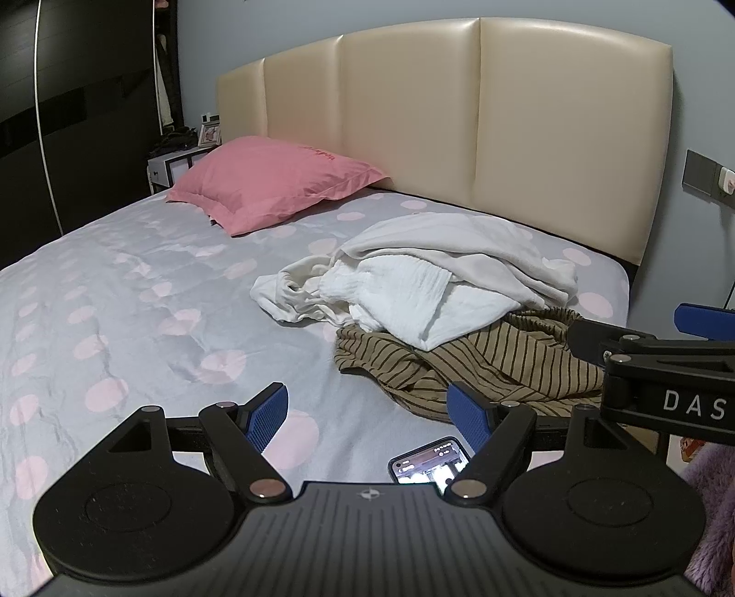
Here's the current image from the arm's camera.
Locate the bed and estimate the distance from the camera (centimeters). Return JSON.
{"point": [138, 294], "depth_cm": 56}
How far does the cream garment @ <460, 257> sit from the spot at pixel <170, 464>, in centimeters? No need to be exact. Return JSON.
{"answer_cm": 41}
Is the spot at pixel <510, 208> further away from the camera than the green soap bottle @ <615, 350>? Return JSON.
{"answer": null}
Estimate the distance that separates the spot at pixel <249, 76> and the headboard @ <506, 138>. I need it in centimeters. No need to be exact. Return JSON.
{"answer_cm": 113}
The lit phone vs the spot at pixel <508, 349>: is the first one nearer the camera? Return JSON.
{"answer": true}
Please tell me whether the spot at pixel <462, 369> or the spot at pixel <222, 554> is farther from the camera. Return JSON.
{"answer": "spot at pixel <462, 369>"}
